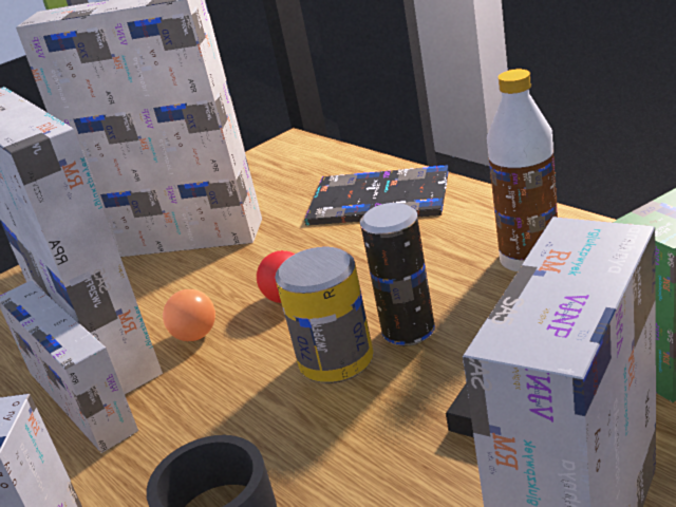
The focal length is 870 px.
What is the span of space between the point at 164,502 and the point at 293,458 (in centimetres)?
11.5

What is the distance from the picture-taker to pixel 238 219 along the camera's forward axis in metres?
1.07

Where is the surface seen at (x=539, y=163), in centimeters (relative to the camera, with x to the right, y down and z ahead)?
(19.7, -8.8, 85.6)

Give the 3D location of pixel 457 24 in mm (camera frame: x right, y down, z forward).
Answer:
(344, -656, 2505)

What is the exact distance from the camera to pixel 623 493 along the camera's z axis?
565 millimetres

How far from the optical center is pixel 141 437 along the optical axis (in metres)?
0.80

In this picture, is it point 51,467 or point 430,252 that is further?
point 430,252

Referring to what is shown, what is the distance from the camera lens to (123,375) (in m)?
0.85

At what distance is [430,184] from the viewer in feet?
3.65

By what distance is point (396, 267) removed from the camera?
0.80 m

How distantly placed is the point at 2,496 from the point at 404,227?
0.39 m

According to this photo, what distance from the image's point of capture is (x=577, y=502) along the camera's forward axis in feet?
1.62

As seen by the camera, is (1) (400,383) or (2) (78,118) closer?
(1) (400,383)

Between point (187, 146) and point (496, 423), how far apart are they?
63.6 cm

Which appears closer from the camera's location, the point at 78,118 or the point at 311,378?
the point at 311,378

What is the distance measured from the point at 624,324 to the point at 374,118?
186.2 centimetres

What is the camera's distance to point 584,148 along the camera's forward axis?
8.758 feet
